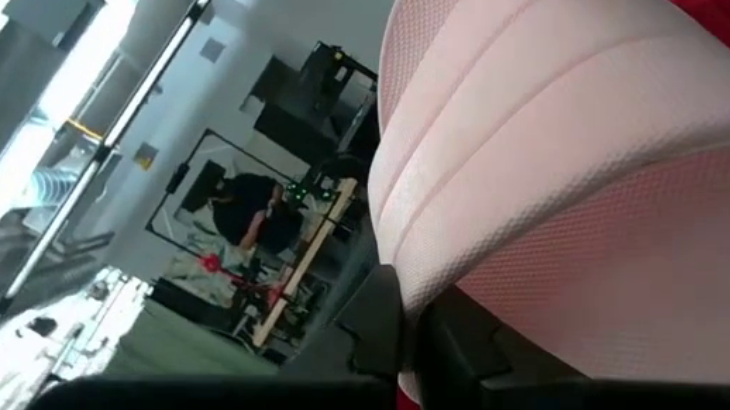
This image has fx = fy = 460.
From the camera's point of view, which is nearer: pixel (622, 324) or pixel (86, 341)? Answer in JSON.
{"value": "pixel (622, 324)"}
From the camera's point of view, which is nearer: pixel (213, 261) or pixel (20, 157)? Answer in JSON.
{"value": "pixel (20, 157)"}
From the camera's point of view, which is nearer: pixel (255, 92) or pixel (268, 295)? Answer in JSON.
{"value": "pixel (268, 295)"}
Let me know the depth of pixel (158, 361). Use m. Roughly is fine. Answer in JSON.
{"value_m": 3.7}
